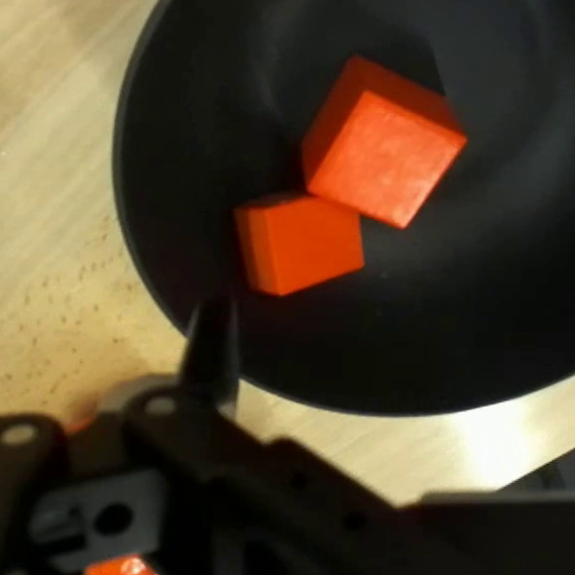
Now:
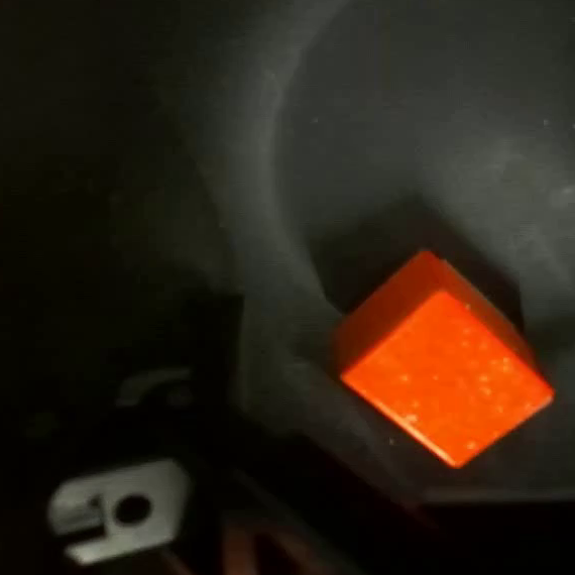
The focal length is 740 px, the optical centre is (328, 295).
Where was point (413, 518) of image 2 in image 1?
on the gripper
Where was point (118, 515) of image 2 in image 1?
on the gripper
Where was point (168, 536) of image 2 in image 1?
on the gripper
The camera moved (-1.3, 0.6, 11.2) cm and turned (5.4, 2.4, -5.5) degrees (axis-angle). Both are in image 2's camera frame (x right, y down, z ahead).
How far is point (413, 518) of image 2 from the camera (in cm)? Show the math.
Same point in image 1: it moves with the camera, so can't triangulate
Depth by eye ≈ 7.9 cm
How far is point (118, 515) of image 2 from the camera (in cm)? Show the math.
Same point in image 1: it moves with the camera, so can't triangulate
Depth by eye ≈ 10.7 cm
